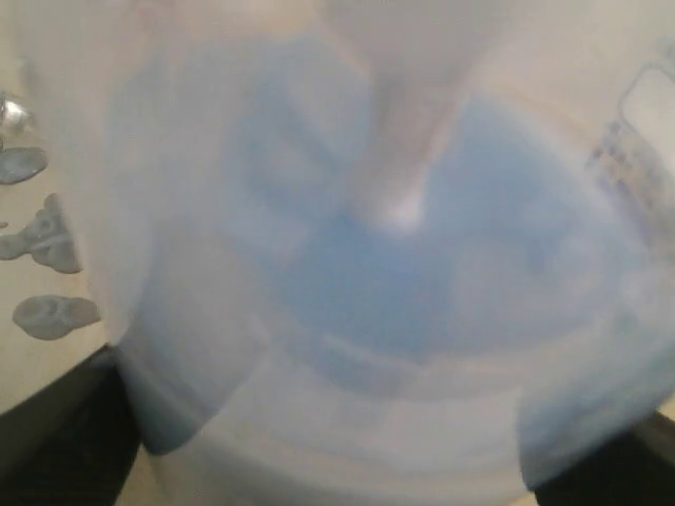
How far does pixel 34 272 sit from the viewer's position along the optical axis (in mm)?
188

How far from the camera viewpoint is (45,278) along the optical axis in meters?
0.19

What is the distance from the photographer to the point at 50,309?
18.2 centimetres

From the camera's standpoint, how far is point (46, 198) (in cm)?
20.4

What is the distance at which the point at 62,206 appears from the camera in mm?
209

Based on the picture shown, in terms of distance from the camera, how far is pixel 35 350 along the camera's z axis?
172 millimetres

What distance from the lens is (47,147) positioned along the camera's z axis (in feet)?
0.73

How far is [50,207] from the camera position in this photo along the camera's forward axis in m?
0.20
